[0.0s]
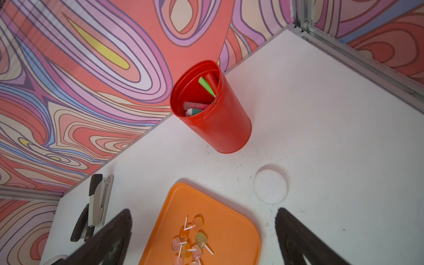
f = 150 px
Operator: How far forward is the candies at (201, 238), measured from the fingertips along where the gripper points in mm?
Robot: Looks like 106 mm.
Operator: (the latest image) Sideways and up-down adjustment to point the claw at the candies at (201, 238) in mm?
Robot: 8 mm to the left and 210 mm down, then it's aligned.
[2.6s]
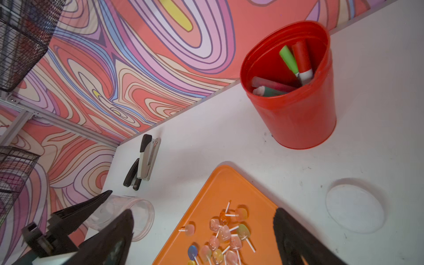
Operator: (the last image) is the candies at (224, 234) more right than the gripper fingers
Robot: yep
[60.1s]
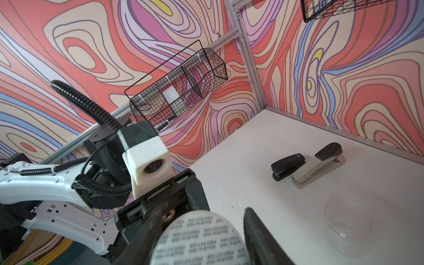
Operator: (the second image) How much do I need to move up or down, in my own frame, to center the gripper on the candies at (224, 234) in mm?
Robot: Around 189 mm down, I think.
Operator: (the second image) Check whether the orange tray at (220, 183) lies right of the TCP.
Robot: yep
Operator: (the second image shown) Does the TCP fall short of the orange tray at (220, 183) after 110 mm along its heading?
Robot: yep
